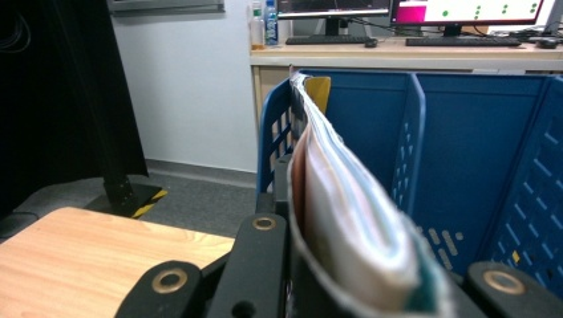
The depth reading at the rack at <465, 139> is 21 centimeters.
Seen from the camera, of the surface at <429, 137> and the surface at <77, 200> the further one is the surface at <77, 200>.
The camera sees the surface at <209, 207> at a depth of 148 centimeters.
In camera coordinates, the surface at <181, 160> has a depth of 176 centimeters.
